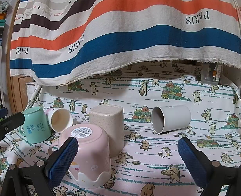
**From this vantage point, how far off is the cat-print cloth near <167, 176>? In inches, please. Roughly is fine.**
7 in

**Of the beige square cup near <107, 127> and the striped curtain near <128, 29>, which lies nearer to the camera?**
the beige square cup

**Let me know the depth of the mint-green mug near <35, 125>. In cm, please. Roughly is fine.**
27 cm

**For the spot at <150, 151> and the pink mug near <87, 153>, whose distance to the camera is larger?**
the spot at <150, 151>

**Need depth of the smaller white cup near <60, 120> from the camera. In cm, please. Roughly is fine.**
35 cm

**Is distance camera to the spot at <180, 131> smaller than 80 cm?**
yes

